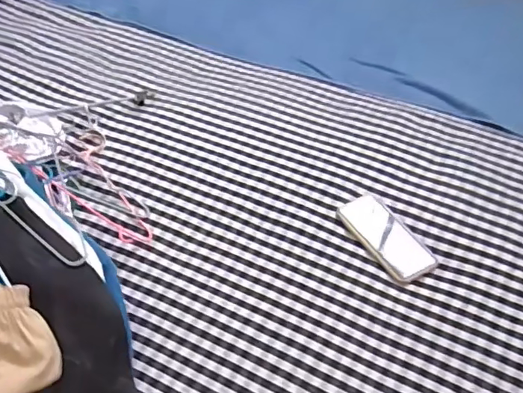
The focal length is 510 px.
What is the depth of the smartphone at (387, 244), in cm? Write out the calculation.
Edges: (349, 201), (422, 277)
Physical size across the view ≈ 17.1 cm
Size in pixels = √((422 - 349)² + (277 - 201)²) = 105 px
Distance from the camera = focal length × physical size / size in pixels = 510 × 17.1 / 105 = 83.1 cm
